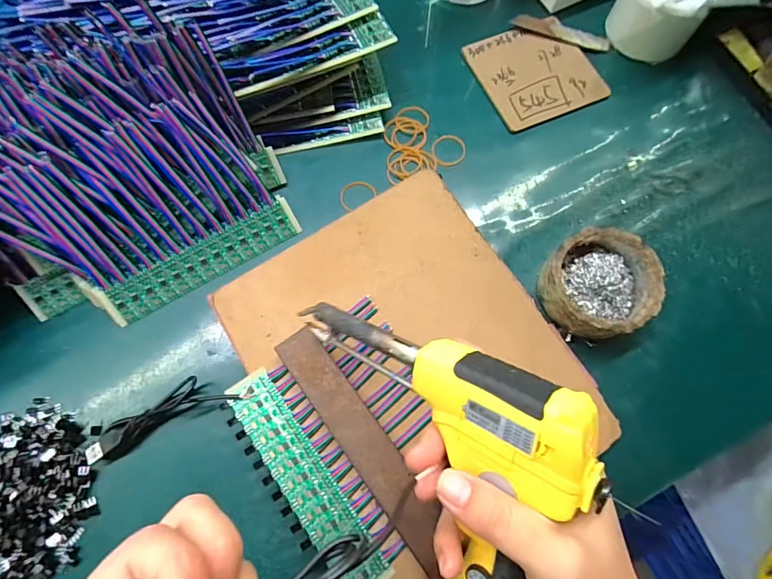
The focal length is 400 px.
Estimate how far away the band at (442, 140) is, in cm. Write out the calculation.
Opposite edges: (430, 151), (466, 151)
Real size ≈ 3.4 cm
Size in the image = 466 - 430 = 36 px
Depth = focal length × real size / size in the image = 400 × 3.4 / 36 = 37.8 cm
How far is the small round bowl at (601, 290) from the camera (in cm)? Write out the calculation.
Opposite edges: (535, 290), (666, 290)
Real size ≈ 10.5 cm
Size in the image = 666 - 535 = 131 px
Depth = focal length × real size / size in the image = 400 × 10.5 / 131 = 32.1 cm
